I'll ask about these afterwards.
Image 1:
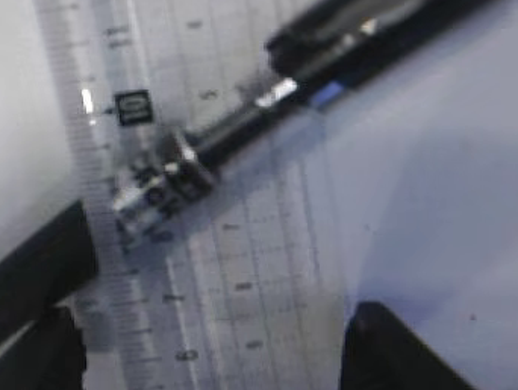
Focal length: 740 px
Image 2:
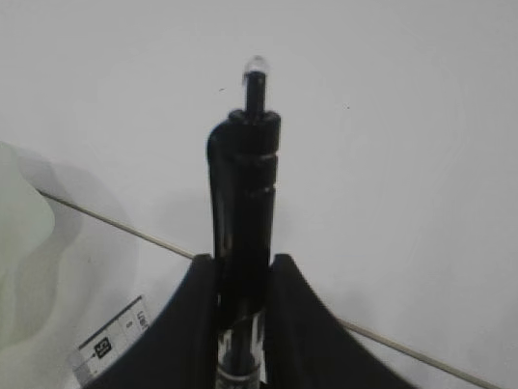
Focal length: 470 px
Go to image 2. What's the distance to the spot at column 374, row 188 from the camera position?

about 0.366 meters

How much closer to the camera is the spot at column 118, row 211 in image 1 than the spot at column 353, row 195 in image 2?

0.248 meters

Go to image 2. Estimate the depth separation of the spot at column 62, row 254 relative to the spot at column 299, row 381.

about 0.254 meters

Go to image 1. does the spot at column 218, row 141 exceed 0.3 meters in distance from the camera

no

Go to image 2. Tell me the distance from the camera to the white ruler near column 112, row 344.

about 0.148 meters

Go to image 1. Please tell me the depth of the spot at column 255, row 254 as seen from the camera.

about 0.121 meters

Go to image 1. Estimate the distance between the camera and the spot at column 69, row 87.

about 0.112 meters

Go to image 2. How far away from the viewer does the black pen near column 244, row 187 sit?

about 0.101 meters

